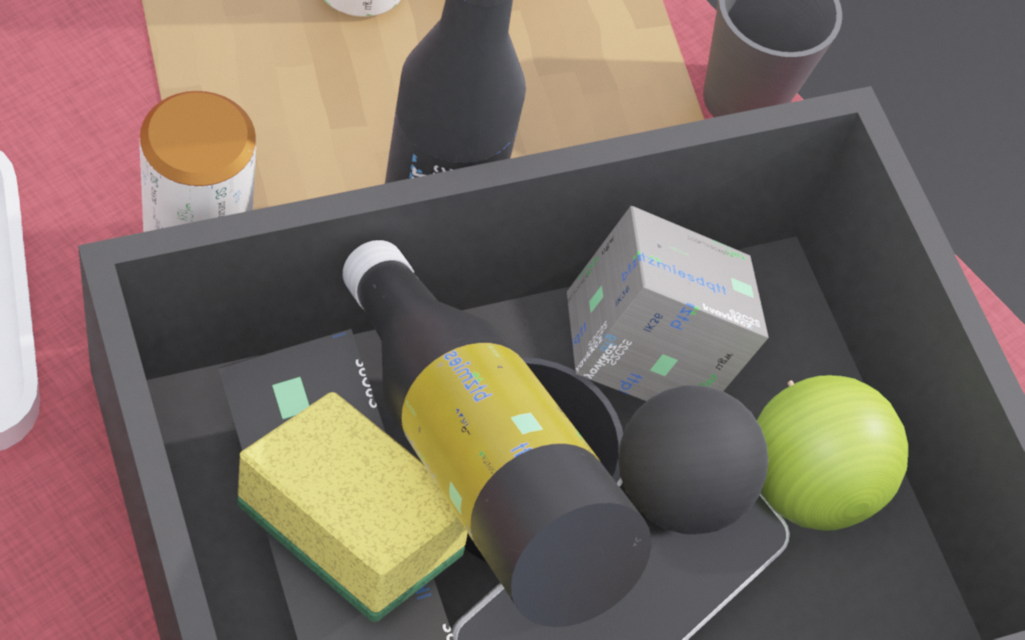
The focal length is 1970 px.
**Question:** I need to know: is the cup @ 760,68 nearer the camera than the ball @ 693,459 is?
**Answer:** No.

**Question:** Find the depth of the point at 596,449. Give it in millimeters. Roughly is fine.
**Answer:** 942

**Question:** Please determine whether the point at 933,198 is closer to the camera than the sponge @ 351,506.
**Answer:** No.

